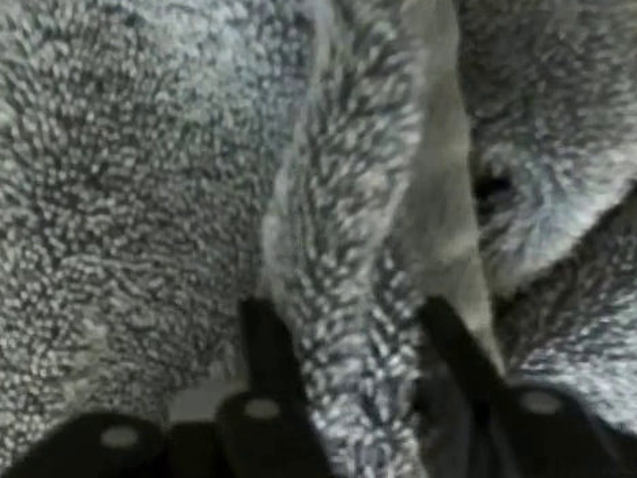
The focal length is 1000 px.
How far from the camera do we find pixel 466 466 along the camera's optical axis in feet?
0.466

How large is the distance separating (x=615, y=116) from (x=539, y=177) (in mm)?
17

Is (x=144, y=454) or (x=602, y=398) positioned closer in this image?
(x=144, y=454)

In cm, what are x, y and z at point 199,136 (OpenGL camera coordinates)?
(-1.9, 1.6, -15.3)

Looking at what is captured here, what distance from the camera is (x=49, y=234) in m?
0.161

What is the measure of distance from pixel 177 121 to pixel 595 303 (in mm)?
92

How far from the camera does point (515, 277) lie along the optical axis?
19.9 centimetres

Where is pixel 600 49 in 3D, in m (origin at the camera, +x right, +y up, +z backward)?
(0.049, 0.034, -0.187)

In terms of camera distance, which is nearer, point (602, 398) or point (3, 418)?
point (3, 418)

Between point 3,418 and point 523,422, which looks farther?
point 3,418

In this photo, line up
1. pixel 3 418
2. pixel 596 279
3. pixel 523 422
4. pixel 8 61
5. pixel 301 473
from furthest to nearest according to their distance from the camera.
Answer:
pixel 596 279, pixel 3 418, pixel 8 61, pixel 523 422, pixel 301 473

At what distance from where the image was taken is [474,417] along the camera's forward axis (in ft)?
0.452

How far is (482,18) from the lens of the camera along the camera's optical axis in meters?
0.189

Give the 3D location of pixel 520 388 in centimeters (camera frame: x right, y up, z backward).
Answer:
(2.6, -2.0, -13.7)

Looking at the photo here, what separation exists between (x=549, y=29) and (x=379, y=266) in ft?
0.215

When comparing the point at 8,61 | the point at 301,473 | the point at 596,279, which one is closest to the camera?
the point at 301,473

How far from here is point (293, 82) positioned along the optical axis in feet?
0.483

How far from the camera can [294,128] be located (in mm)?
149

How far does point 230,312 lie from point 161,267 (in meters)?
0.014

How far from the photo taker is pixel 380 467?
0.510 feet

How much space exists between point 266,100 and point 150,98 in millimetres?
18

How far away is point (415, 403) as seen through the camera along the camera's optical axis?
0.157m

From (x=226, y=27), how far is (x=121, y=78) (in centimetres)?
1.8
